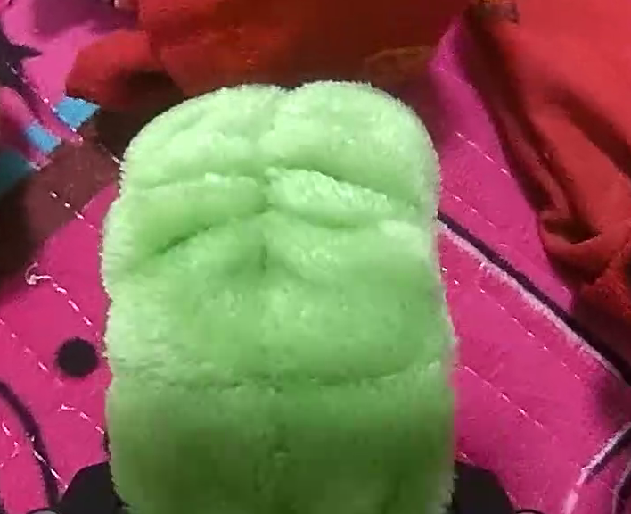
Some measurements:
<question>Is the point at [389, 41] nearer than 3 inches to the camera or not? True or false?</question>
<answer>false</answer>
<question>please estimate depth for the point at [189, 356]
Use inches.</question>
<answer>3.1</answer>
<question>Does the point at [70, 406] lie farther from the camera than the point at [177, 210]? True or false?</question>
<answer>true</answer>
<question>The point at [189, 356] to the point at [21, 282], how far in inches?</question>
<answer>2.8</answer>
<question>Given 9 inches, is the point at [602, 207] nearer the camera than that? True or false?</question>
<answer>true</answer>
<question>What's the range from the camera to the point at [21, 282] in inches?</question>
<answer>4.9</answer>
